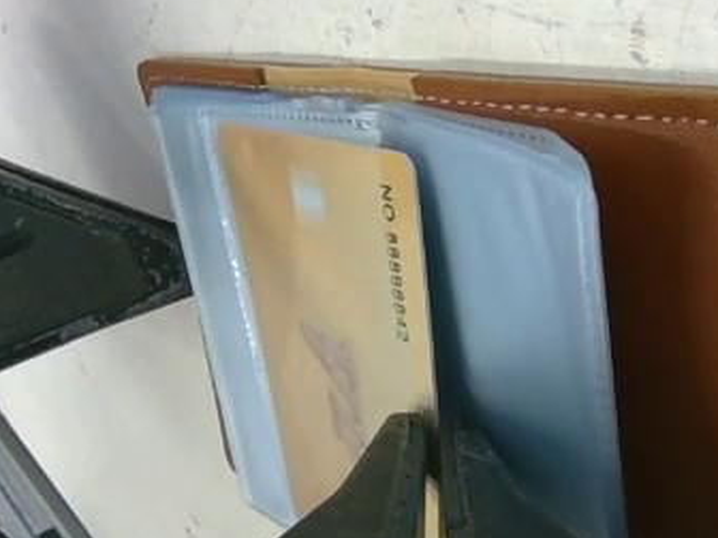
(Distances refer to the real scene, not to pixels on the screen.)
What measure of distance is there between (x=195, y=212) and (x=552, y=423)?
3.73 inches

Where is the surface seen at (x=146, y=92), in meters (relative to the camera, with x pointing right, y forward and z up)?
(-0.047, 0.217, 0.039)

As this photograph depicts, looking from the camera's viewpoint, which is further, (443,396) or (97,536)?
(97,536)

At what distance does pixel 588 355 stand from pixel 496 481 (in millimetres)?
20

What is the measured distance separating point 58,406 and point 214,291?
0.27 meters

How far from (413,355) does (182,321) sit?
128 mm

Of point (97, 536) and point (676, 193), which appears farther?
point (97, 536)

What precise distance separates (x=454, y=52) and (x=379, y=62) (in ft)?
0.06

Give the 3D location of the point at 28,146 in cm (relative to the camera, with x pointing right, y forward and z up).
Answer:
(-10.9, 32.3, 4.0)

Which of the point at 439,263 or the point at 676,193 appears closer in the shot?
the point at 676,193

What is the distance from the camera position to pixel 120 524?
419mm

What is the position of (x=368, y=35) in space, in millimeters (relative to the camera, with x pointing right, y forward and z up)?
(2, 145, 36)

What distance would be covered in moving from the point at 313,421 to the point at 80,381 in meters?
0.23

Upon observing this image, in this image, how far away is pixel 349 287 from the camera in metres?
0.15

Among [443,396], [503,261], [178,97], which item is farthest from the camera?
[178,97]

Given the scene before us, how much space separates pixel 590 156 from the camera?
0.11 metres

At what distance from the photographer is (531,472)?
13.1cm

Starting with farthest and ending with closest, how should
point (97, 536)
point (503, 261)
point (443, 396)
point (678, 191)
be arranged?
point (97, 536)
point (443, 396)
point (503, 261)
point (678, 191)

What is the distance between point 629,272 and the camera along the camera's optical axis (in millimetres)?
112

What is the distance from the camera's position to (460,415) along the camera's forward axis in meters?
0.14

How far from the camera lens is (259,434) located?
20.2 centimetres

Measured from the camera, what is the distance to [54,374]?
0.42 m

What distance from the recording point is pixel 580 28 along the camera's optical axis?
10.9cm
